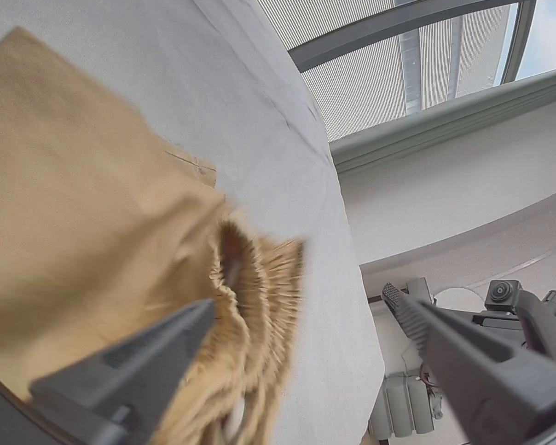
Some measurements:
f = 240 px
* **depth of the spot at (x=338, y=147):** 65.0 in
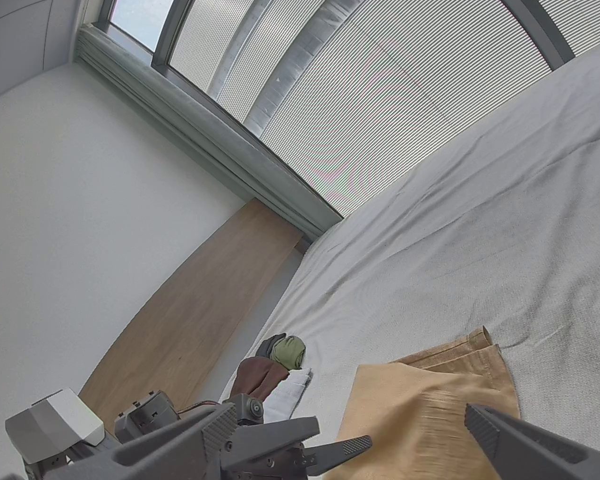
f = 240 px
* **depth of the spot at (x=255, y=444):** 4.7 in
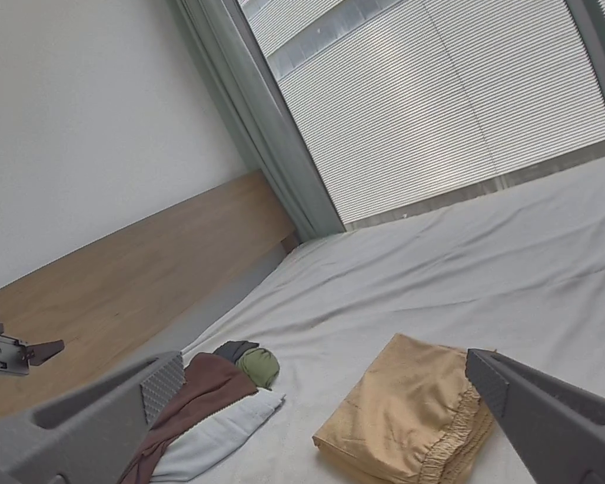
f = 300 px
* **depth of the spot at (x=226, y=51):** 52.7 in
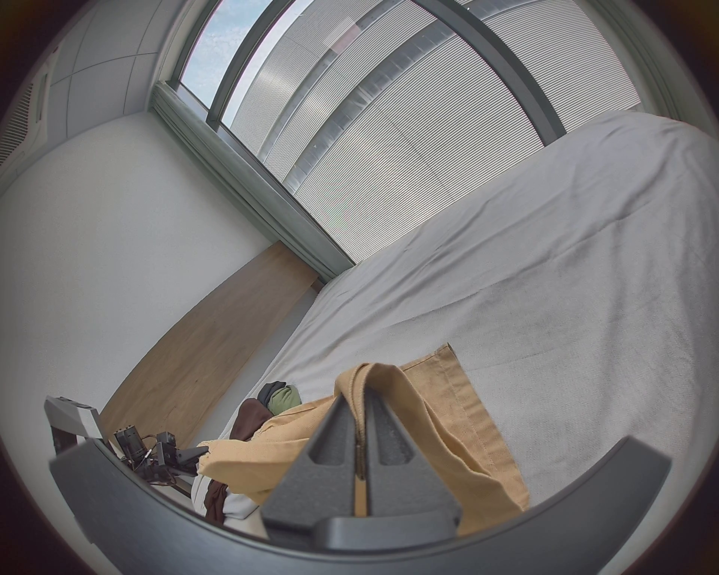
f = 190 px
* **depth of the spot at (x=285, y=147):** 40.3 in
